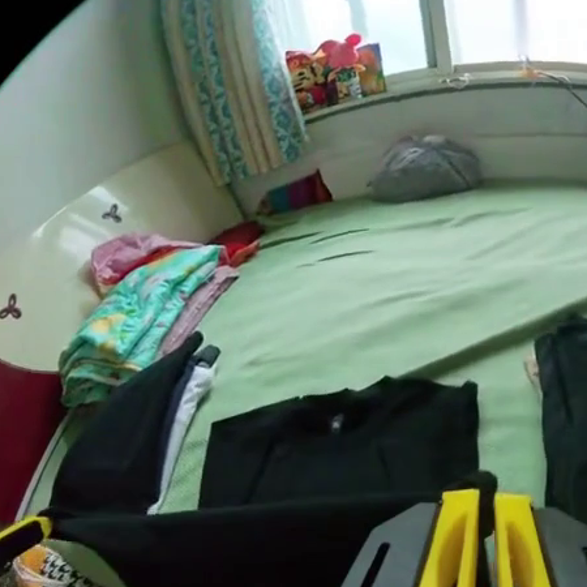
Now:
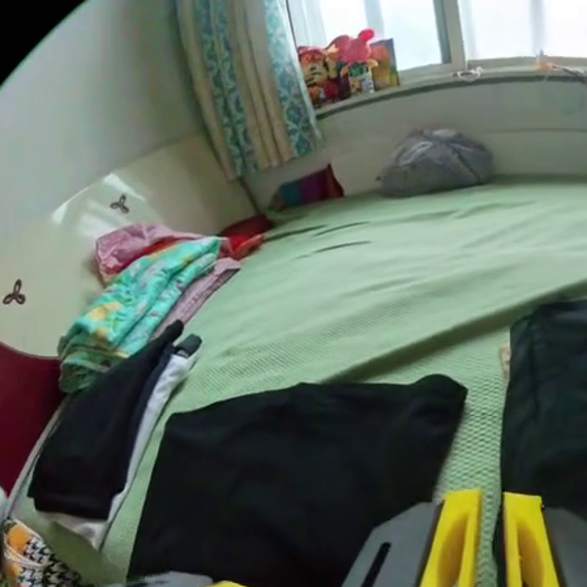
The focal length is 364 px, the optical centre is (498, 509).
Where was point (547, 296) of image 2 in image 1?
[559, 312]
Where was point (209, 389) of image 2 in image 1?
[241, 399]
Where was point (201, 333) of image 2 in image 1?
[218, 343]
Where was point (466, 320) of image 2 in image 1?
[490, 335]
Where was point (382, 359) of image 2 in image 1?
[419, 370]
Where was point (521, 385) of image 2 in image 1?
[552, 397]
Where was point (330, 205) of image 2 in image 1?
[321, 210]
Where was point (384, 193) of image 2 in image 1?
[375, 199]
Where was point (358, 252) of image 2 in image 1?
[364, 262]
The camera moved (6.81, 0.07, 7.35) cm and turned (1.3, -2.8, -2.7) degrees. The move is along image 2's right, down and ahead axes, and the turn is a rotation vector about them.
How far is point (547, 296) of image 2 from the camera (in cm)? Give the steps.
Same point in image 1: (559, 312)
Lens distortion: too large to triangulate
Depth by eye ≈ 45.4 cm
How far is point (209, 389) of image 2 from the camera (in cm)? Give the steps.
Same point in image 1: (241, 399)
Lens distortion: too large to triangulate
Depth by eye ≈ 47.5 cm
